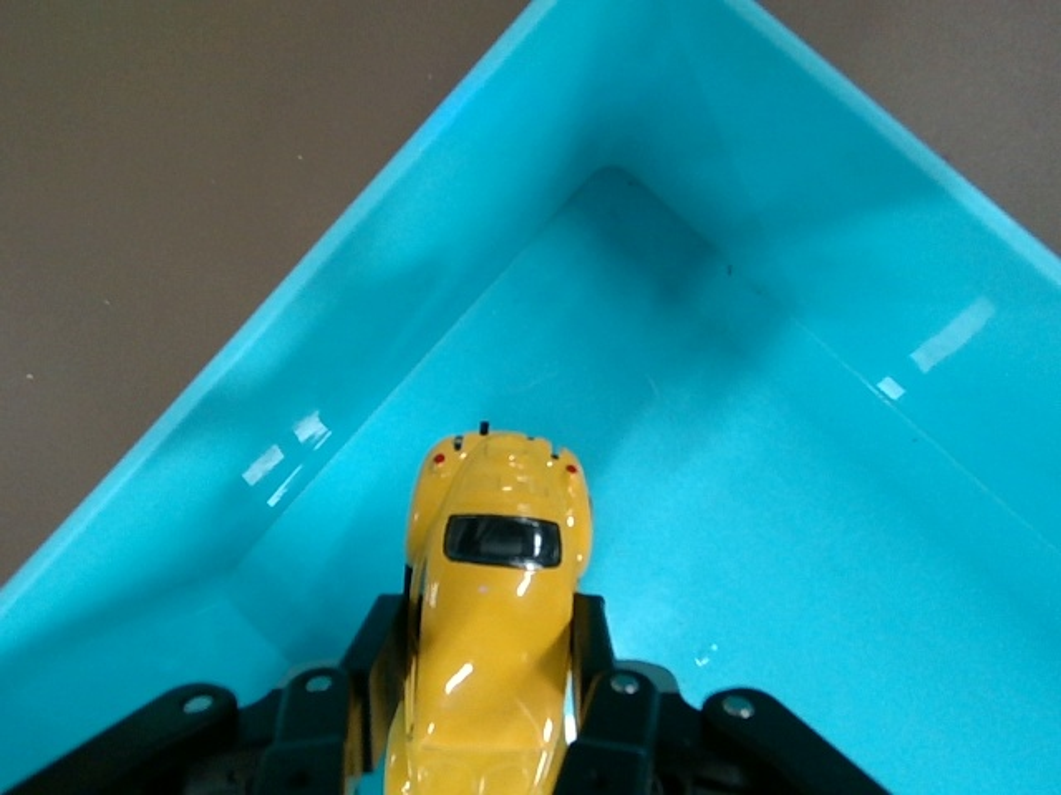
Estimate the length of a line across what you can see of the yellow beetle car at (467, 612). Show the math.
Actual span ≈ 3.7 cm
Edges: (410, 607), (569, 621)
Span in the image = √((569 - 410)² + (621 - 607)²) = 160 px
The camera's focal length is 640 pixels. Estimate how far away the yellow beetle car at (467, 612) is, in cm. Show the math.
Distance from the camera = focal length · actual span / span in the image = 640 · 3.7 / 160 = 14.8 cm
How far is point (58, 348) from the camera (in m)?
0.247
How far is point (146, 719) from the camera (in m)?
0.105
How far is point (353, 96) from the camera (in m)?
0.240
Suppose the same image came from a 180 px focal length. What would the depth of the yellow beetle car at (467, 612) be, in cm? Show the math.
Distance from the camera = focal length · actual span / span in the image = 180 · 3.7 / 160 = 4.2 cm
